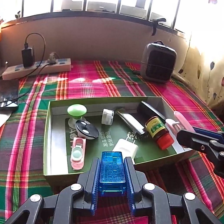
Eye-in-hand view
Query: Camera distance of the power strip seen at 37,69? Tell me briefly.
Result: Estimated at 38.1 centimetres.
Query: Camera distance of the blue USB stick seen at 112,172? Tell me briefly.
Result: Estimated at 10.2 centimetres.
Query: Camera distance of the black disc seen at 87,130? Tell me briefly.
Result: Estimated at 20.6 centimetres.
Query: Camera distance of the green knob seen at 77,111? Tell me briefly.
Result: Estimated at 21.9 centimetres.
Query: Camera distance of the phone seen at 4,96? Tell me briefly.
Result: Estimated at 24.9 centimetres.
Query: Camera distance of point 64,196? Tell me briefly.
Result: Estimated at 6.4 centimetres.
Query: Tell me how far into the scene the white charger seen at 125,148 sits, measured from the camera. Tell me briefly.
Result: Its depth is about 18.7 centimetres.
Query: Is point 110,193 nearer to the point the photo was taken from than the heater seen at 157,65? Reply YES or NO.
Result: YES
